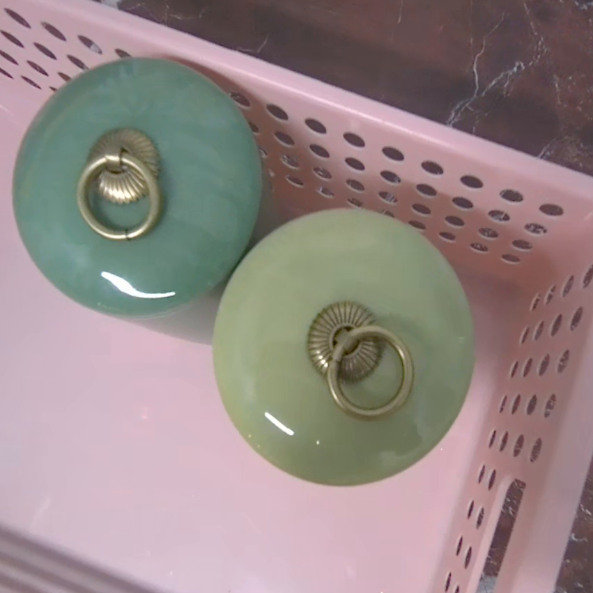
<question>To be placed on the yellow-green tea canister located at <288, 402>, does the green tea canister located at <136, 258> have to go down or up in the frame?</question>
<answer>Down.</answer>
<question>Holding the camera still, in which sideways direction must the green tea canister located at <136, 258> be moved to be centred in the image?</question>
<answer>Right.</answer>
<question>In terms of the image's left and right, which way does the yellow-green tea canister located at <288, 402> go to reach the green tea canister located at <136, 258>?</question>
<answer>Left.</answer>
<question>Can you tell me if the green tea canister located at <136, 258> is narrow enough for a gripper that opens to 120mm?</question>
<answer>Yes.</answer>
